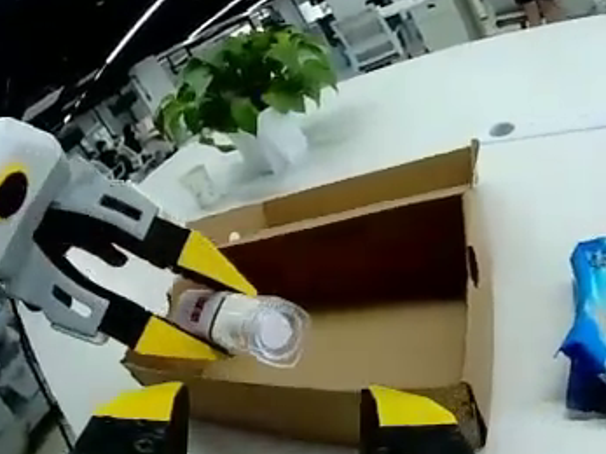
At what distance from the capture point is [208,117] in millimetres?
667

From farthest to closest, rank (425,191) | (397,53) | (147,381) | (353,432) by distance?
(397,53) > (425,191) > (147,381) > (353,432)

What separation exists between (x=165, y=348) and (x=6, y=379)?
7.823ft

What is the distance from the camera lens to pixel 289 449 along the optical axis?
0.249 metres

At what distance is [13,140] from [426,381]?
289 millimetres

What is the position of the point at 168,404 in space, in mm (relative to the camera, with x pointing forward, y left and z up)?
(85, 34, -47)

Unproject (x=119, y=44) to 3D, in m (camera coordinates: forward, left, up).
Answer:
(4.634, 2.757, 2.794)

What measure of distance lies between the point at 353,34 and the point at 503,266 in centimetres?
327.3

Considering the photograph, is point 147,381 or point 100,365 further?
point 100,365

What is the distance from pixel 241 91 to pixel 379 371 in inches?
21.42

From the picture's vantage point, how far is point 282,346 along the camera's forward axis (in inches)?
5.79

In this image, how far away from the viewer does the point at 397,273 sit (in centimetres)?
31.9

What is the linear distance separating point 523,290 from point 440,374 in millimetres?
96

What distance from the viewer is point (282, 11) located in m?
5.222

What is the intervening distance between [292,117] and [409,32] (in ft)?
9.670

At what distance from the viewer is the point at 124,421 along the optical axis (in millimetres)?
73

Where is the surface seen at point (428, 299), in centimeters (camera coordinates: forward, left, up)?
(30.5, -11.0, -6.3)

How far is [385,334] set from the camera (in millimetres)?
300

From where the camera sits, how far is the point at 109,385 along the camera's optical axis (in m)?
0.428

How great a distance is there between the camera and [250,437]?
0.898ft

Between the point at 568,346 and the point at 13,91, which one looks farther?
the point at 13,91

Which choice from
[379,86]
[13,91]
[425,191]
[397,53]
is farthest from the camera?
[13,91]
